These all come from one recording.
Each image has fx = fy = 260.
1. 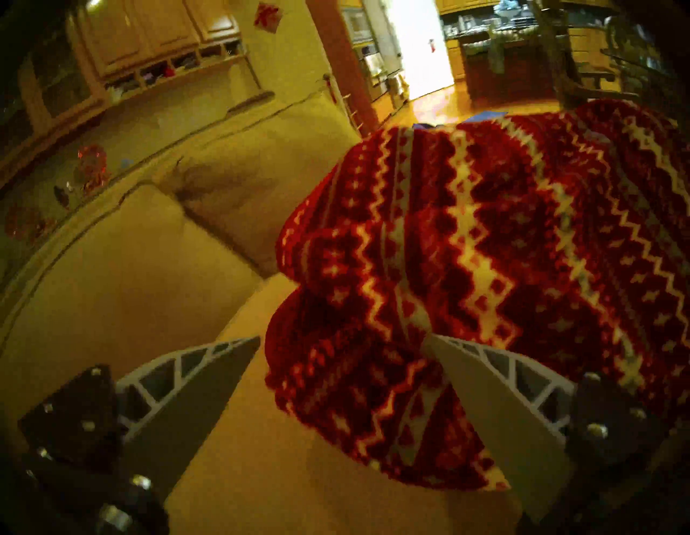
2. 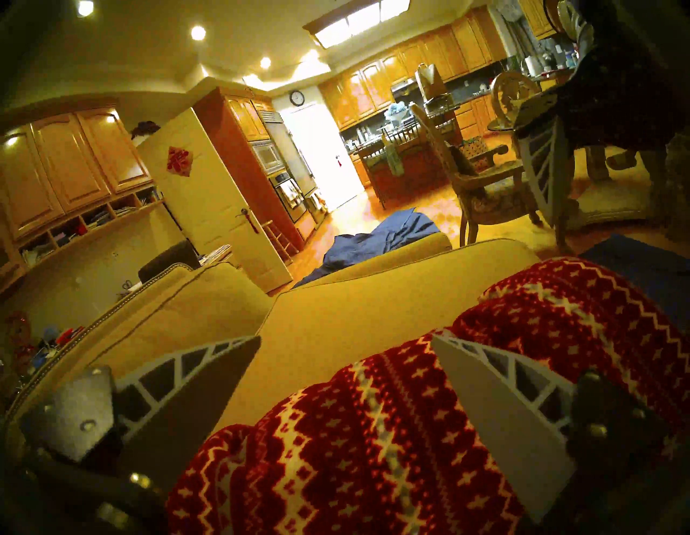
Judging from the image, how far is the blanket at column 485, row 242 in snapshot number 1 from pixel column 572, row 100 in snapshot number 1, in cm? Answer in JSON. {"answer_cm": 160.4}
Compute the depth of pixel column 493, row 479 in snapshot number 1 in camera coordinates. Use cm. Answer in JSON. {"answer_cm": 12.2}
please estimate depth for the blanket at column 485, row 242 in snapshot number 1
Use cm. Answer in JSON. {"answer_cm": 16.0}
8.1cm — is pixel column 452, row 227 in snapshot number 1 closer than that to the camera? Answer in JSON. {"answer": false}
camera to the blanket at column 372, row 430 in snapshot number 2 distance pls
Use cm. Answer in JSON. {"answer_cm": 18.3}
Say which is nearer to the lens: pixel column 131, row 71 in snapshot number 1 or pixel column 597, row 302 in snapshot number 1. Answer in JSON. {"answer": "pixel column 597, row 302 in snapshot number 1"}
